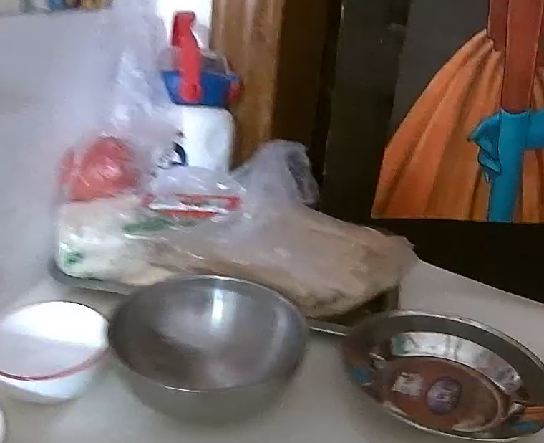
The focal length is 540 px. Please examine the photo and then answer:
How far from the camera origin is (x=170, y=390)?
291mm

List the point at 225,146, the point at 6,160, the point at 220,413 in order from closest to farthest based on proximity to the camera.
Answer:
the point at 220,413 → the point at 6,160 → the point at 225,146

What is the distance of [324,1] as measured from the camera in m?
0.709

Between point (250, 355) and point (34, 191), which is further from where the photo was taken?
point (34, 191)

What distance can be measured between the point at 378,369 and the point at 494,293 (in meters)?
0.172

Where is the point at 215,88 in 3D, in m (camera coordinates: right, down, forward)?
(-0.056, -0.135, 0.527)

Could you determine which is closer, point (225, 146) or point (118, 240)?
point (118, 240)

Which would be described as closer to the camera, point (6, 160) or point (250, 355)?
point (250, 355)

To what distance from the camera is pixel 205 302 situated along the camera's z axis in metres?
0.382

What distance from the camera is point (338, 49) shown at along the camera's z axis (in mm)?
766

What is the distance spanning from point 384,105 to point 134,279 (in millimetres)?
534

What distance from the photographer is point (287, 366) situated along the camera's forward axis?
1.060 ft

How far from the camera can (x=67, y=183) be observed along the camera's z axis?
1.583ft

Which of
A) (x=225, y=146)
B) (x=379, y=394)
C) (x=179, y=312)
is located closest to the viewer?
(x=379, y=394)

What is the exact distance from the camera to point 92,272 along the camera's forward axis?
17.48 inches

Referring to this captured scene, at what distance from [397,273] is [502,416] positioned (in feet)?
0.549

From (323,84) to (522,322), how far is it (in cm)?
47.5

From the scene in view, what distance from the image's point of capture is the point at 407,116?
84.9 cm

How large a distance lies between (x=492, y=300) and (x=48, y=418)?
0.390m

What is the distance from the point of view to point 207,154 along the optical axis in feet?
1.717

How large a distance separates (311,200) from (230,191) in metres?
0.077

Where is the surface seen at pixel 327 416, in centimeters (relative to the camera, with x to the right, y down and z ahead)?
(3.7, 13.0, 34.2)

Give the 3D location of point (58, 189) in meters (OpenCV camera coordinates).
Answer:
(-0.200, -0.037, 0.479)
